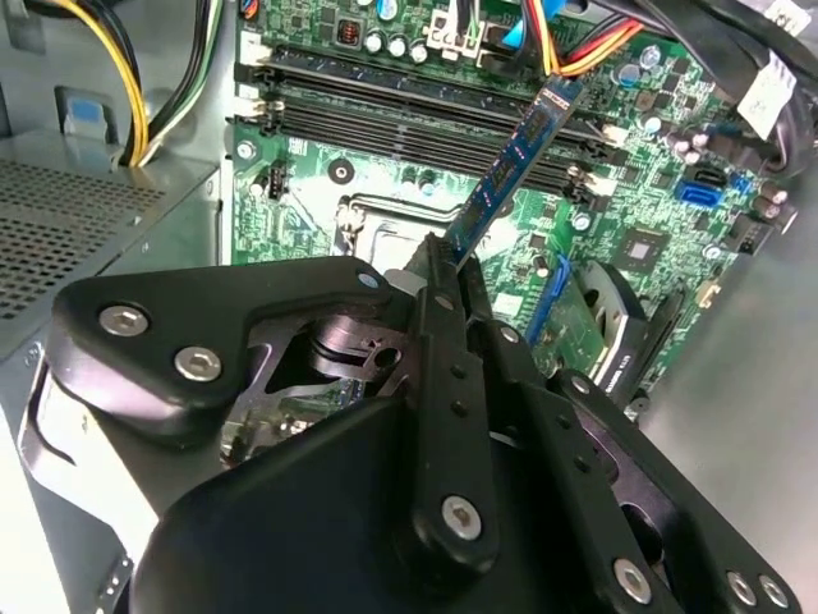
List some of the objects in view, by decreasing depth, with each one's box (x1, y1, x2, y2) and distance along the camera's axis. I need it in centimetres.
green expansion card: [233, 0, 794, 405]; 21.8 cm
black cable bundle: [148, 0, 211, 141]; 20.0 cm
yellow cable: [51, 0, 148, 168]; 19.8 cm
perforated metal drive cage: [0, 133, 202, 359]; 17.9 cm
black cable bundle: [513, 0, 542, 68]; 16.7 cm
yellow cable: [561, 27, 642, 77]; 16.2 cm
black cable bundle: [562, 13, 628, 58]; 15.6 cm
black cable bundle: [596, 0, 818, 178]; 13.5 cm

